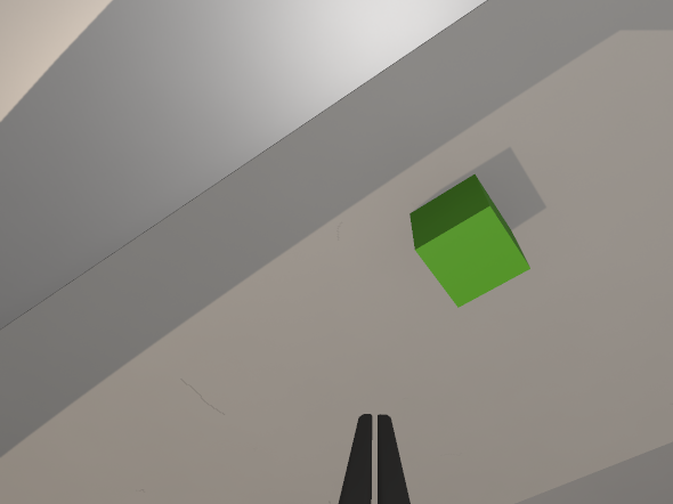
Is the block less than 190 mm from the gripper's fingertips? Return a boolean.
true
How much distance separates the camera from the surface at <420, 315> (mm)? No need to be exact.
I'd estimate 246 mm.
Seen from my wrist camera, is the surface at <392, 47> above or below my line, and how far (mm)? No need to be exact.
54 mm up in the tool frame.
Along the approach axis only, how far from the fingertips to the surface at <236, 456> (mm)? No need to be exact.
About 131 mm.
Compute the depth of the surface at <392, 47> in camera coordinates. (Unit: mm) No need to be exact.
Estimated at 193 mm.
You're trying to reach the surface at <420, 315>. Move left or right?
Pretty sure it's right.
